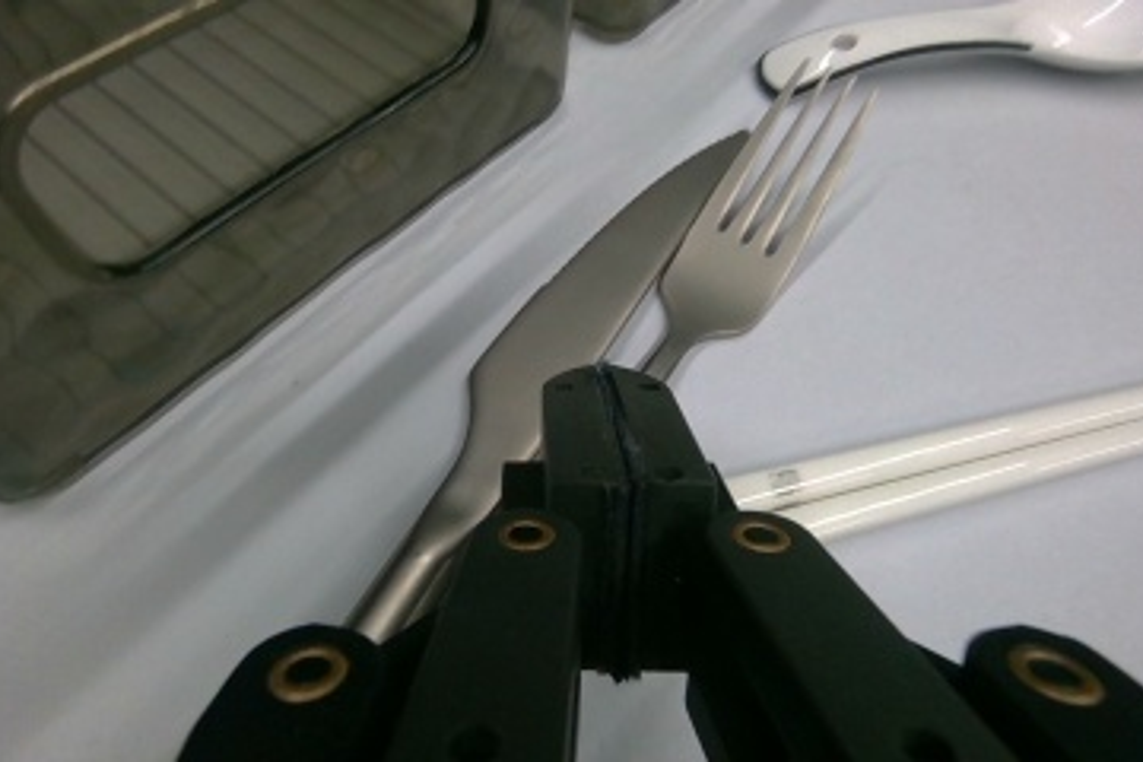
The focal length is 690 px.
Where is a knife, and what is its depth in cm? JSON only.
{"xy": [560, 334], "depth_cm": 14.2}
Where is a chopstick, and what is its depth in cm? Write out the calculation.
Pixel: (865, 487)
Edges: (969, 427), (983, 492)
Size in pixels = sqrt((983 - 969)^2 + (492 - 427)^2) = 66 px
Physical size: about 1.3 cm
Distance from the camera = focal length * physical size / size in pixels = 690 * 1.3 / 66 = 13.6 cm
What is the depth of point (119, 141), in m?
0.093
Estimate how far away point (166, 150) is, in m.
0.099
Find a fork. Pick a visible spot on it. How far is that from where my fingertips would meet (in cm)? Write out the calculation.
Where the fingertips would meet: at (598, 426), depth: about 11.4 cm
Fork: at (725, 280), depth: about 15.0 cm
Forward = object depth - fingertip depth = 15.0 - 11.4 = 3.6 cm
Right of the fingertips: about 3.1 cm
Down from the fingertips: about -2.9 cm
Total distance = sqrt(forward^2 + right^2 + down^2) = sqrt(3.6^2 + 3.1^2 + (-2.9)^2) = 5.6 cm
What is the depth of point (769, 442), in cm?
13.5
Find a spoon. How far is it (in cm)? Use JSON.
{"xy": [1093, 36], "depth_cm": 18.4}
